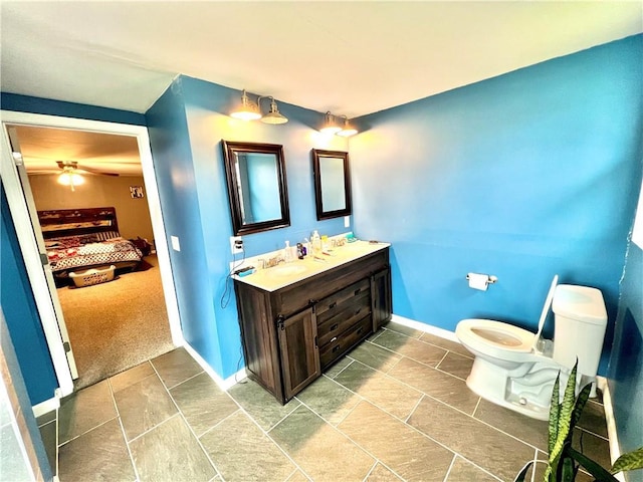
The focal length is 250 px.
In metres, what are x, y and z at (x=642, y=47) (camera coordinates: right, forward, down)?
(1.80, 1.42, -1.09)

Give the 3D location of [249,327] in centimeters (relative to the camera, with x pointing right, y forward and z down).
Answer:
(-55, 194, 66)

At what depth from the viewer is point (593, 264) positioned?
1.69 m

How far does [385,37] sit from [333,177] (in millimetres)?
1431

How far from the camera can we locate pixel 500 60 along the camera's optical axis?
1667mm

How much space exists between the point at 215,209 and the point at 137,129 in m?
1.18

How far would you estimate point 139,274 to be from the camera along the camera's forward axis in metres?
5.23

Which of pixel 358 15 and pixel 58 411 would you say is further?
pixel 58 411

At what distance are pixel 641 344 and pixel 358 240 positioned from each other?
2.11 m

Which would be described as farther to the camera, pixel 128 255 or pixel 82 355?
pixel 128 255

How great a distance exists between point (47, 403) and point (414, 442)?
2608mm

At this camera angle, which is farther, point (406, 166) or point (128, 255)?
point (128, 255)

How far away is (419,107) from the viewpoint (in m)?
2.29

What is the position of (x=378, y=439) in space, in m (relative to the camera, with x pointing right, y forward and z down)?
(0.34, 1.51, 1.18)

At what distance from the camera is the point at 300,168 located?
7.79 feet

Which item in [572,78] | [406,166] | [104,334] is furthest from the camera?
[104,334]

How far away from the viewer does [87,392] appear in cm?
204

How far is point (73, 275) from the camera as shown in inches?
179

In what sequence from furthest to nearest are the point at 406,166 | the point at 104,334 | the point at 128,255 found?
the point at 128,255, the point at 104,334, the point at 406,166

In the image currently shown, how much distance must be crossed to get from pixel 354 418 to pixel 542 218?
1.93 m

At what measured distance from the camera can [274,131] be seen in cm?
213

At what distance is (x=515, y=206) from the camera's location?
194 cm

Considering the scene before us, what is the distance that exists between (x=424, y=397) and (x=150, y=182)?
2.87 meters
